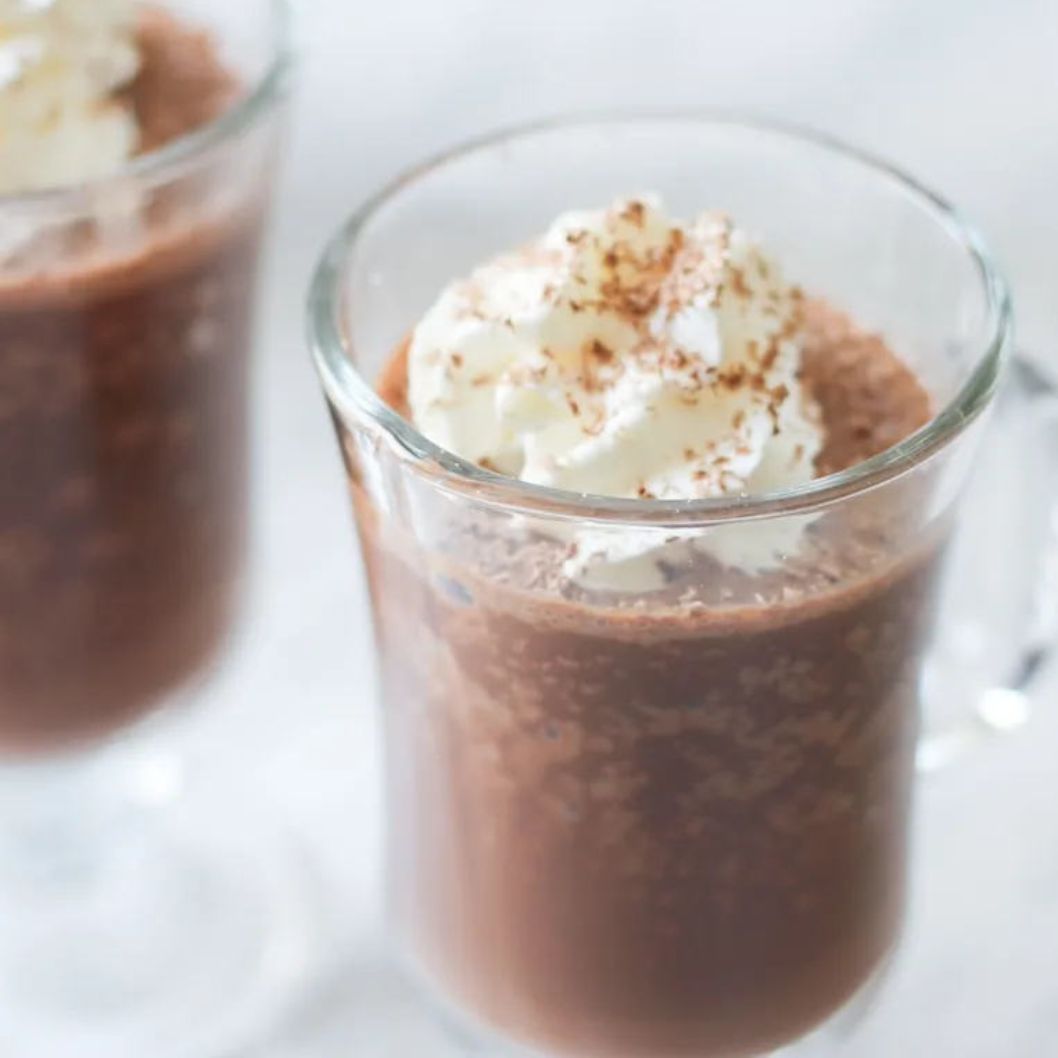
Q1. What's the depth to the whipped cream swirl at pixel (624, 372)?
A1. 36.1 centimeters

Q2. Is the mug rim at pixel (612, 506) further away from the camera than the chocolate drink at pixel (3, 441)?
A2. nope

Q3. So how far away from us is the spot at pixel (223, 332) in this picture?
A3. 42.0 centimeters

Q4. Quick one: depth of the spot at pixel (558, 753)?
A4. 36.0 centimeters

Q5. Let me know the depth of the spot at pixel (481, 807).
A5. 37.2 centimeters

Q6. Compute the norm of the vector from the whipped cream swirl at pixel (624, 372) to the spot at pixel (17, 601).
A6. 9.8 centimeters

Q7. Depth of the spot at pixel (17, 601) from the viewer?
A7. 42.2 centimeters

